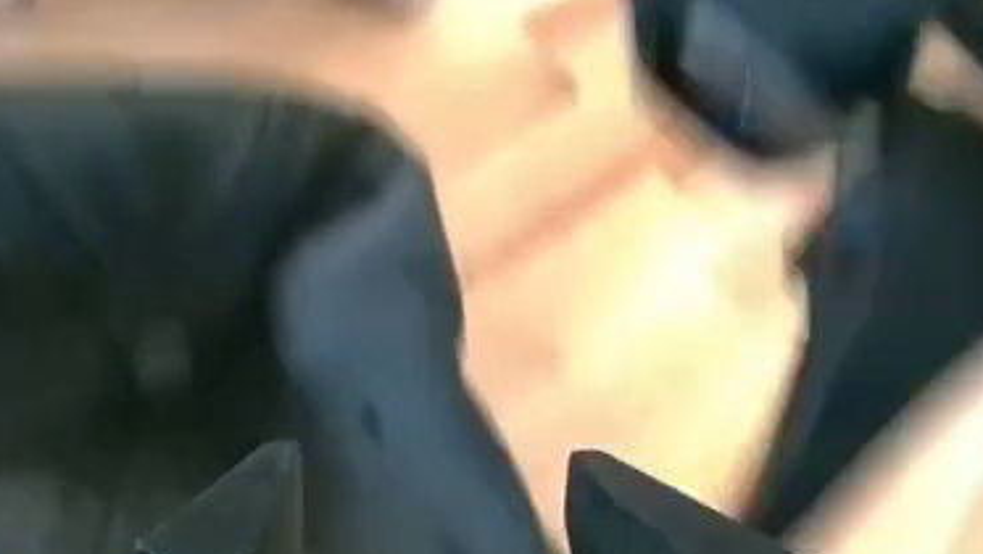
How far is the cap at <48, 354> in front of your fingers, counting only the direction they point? 11.6 cm from the fingertips.
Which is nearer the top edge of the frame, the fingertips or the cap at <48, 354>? The cap at <48, 354> is closer to the top edge than the fingertips.
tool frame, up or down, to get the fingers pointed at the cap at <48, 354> You'd move down.
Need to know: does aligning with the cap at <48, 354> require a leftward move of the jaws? yes
